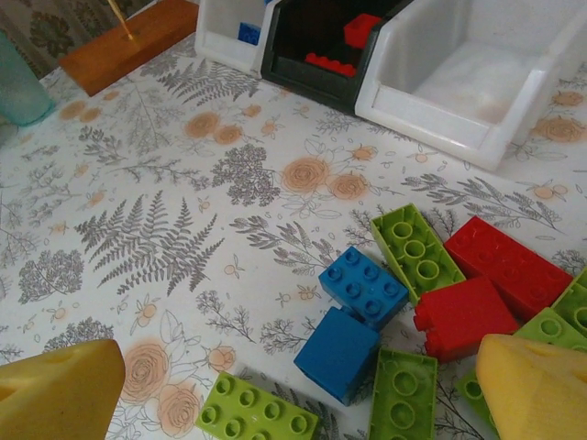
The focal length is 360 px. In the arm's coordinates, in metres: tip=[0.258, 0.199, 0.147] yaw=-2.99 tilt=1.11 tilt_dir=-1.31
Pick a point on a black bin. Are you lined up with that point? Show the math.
Black bin: at (316, 46)
Going straight down, the gripper lands at: (351, 429)
Offset right in the image ≈ 0.004 m
Offset up in the image ≈ 0.358 m
Image right, in the arm's axes = (cos(yaw), sin(yaw)) = (cos(-2.99), sin(-2.99)) = (-0.989, -0.151)
Image up, in the arm's axes = (-sin(yaw), cos(yaw)) = (0.151, -0.989)
Move = offset right × image right + offset up × image up = 0.004 × (-0.989, -0.151) + 0.358 × (0.151, -0.989) = (0.050, -0.355) m
Goal = tip + move = (0.258, 0.199) + (0.050, -0.355) = (0.308, -0.156) m
Distance to move = √(0.050² + (-0.355)²) = 0.359 m
Lined up (within 0.02 m)? 0.359 ≥ 0.02, so no
